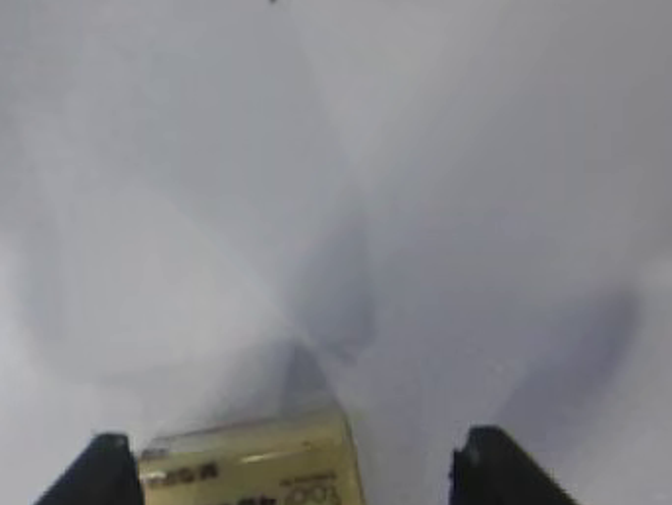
- depth of the point at (44, 458)
(in cm) Roughly is fine.
- 15 centimetres
- Using depth, how far is the point at (667, 158) from the point at (40, 99)? (in cm) Roughly is fine.
- 9 centimetres
- From this vantage point, how far off is the point at (232, 372)? (in cm) Roughly is fine.
- 15 centimetres
